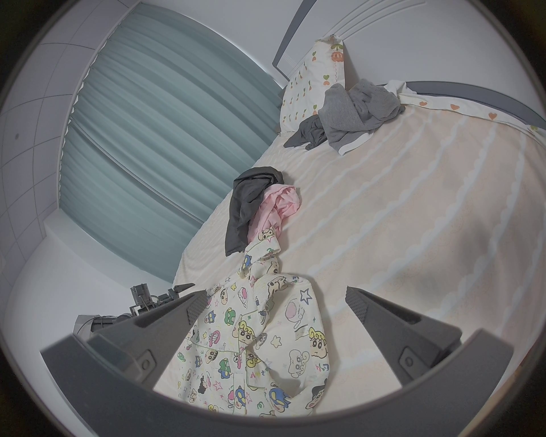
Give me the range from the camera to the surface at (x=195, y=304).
3.0 in

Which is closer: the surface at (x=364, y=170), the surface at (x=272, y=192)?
the surface at (x=364, y=170)

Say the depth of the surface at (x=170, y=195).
57.7 in

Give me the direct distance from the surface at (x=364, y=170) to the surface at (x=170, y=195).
71.6 in

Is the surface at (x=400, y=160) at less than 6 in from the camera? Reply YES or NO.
NO

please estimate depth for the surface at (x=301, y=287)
9.2 in

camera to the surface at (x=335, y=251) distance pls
9.3 in

